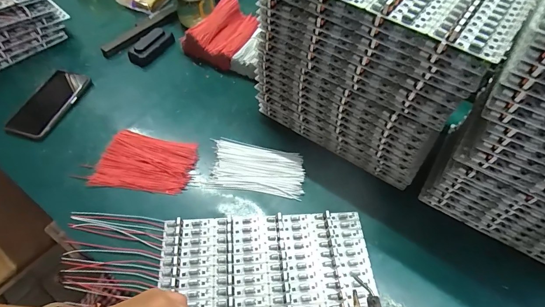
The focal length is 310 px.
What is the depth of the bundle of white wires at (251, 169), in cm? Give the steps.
Endpoints: (213, 164), (305, 176)
Actual size: about 15.8 cm
Apparent size = sqrt((305 - 213)^2 + (176 - 164)^2) = 93 px
Distance = focal length * actual size / apparent size = 310 * 15.8 / 93 = 52.7 cm
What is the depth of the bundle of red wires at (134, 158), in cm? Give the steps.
Endpoints: (100, 157), (194, 166)
Actual size: about 16.2 cm
Apparent size = sqrt((194 - 100)^2 + (166 - 157)^2) = 94 px
Distance = focal length * actual size / apparent size = 310 * 16.2 / 94 = 53.4 cm
